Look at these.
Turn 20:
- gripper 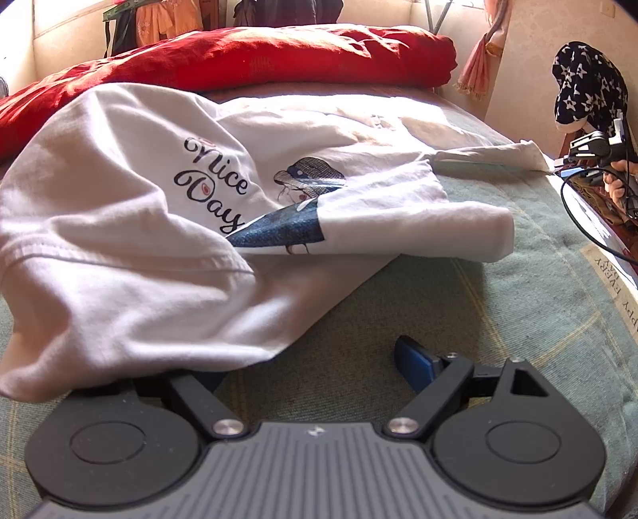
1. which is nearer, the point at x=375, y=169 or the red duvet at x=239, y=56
the point at x=375, y=169
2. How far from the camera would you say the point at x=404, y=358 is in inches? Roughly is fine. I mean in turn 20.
5 inches
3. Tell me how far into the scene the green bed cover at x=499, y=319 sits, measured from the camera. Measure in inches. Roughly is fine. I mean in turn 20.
7 inches
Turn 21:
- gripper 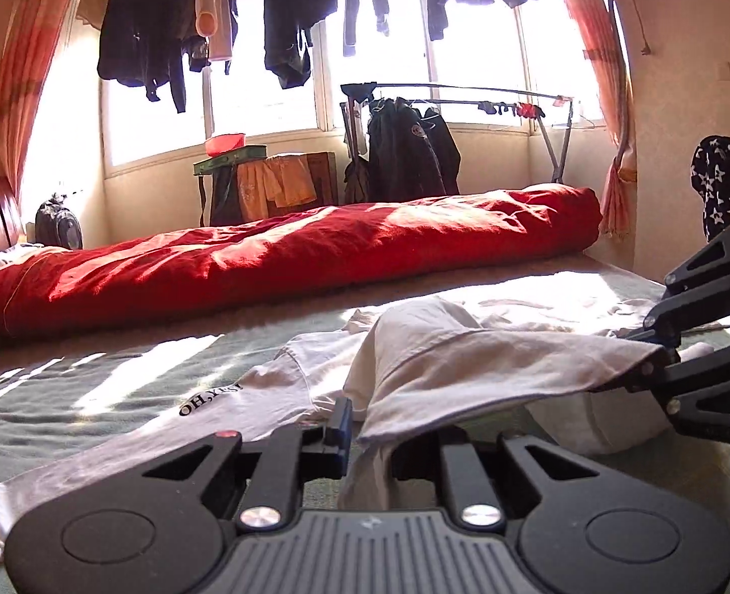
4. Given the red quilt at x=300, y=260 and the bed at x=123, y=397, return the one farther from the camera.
the red quilt
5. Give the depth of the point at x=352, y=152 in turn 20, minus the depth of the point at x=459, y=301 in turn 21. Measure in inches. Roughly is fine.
-11 inches
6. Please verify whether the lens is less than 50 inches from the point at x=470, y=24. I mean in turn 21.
no
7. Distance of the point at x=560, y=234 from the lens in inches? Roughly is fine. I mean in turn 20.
10 inches
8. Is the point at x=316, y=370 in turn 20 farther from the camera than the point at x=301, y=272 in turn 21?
no
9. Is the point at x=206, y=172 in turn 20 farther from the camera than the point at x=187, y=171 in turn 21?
no
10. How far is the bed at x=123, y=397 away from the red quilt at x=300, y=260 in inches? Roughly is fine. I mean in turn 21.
17 inches
